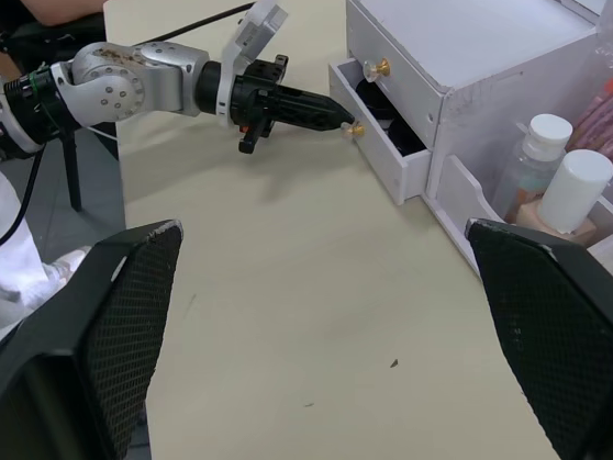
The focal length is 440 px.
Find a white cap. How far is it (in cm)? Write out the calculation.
Position in the image: (584, 174)
Edges: (551, 226), (597, 152)
Apparent size = √((597 − 551)² + (226 − 152)²) = 87 px
Actual size ≈ 4.7 cm
Distance from the camera = focal length × actual size / apparent size = 440 × 4.7 / 87 = 23.8 cm
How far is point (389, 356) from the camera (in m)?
0.281
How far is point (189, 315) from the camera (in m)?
0.310
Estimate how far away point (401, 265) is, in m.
0.324
